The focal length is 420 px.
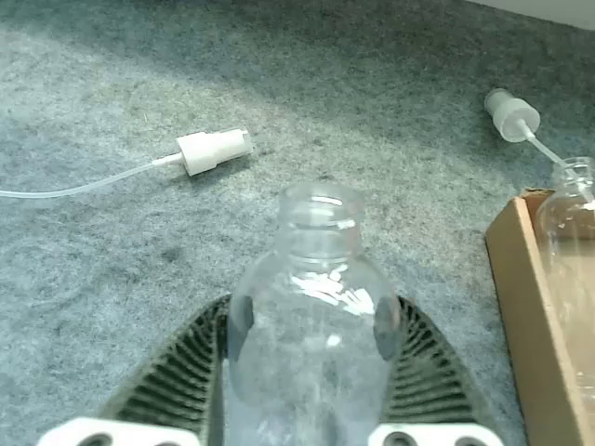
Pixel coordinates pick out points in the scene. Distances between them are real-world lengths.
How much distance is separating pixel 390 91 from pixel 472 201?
99mm

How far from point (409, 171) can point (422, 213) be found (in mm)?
31

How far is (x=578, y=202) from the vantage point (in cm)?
20.4

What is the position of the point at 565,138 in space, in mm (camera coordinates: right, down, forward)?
(176, -58, 287)

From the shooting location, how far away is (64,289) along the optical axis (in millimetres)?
218

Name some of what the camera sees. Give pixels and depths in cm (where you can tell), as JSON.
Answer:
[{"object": "box wall", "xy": [521, 308], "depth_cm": 20.6}, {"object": "clear bottle", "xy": [311, 279]}]

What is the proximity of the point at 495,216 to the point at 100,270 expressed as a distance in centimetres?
22.8

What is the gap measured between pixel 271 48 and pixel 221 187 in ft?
0.407

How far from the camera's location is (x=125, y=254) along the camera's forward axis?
0.754 feet

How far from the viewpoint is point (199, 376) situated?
0.091m

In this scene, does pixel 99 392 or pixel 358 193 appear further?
pixel 358 193

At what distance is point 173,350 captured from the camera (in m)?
0.095

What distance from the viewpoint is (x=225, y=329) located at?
0.364ft

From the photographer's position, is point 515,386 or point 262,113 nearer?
point 515,386

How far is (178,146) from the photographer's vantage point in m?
0.266

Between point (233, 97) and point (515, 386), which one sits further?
point (233, 97)

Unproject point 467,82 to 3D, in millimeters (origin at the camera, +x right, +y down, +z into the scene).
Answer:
(116, -103, 306)

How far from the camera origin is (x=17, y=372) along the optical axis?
0.649 feet
